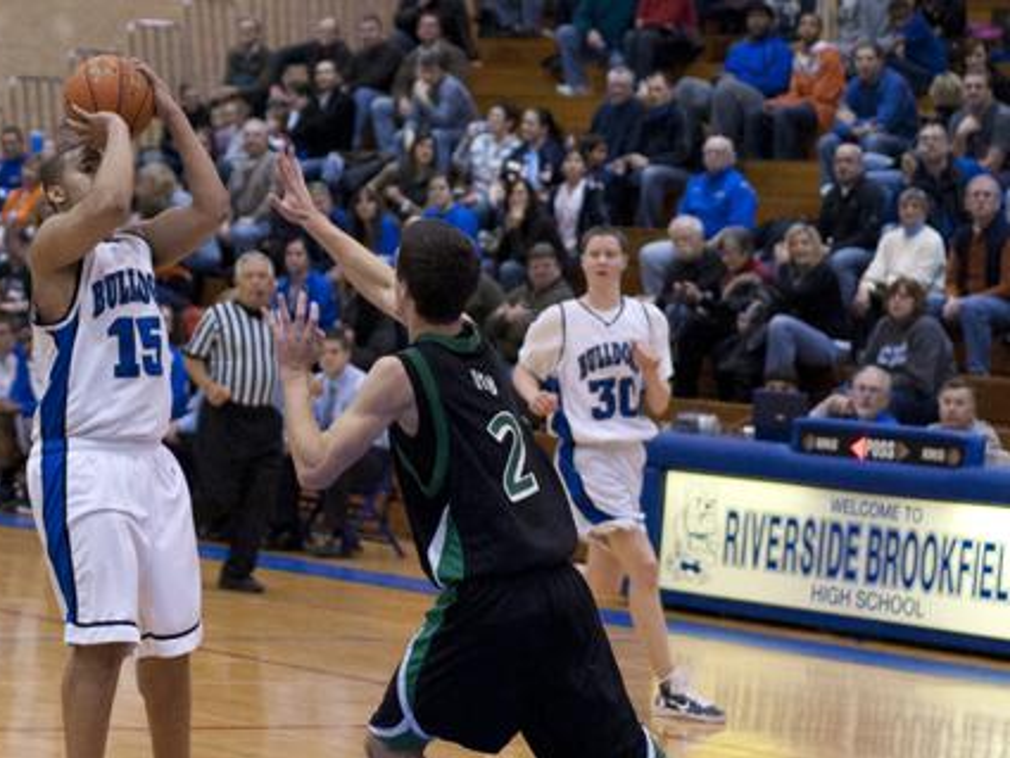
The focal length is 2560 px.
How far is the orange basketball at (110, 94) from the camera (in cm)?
716.0
